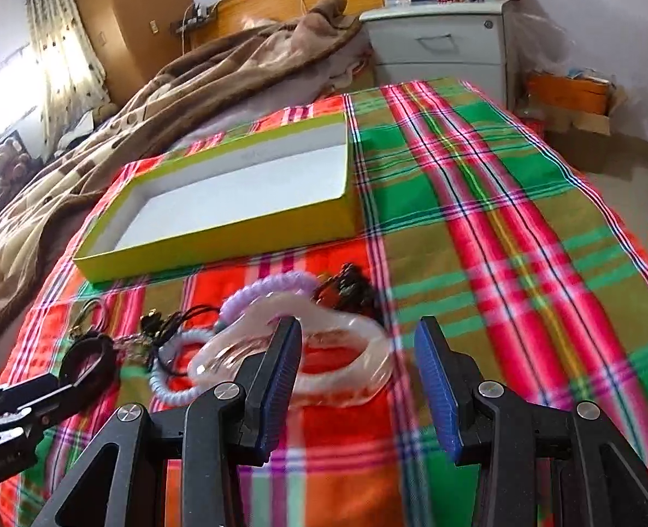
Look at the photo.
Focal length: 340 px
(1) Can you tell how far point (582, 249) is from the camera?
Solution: About 6 inches.
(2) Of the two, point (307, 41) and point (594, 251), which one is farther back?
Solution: Point (307, 41).
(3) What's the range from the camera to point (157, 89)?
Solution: About 47 inches.
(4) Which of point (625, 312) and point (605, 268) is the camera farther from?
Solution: Point (605, 268).
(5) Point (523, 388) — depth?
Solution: About 5 inches.
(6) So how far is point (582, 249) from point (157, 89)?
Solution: About 61 inches.
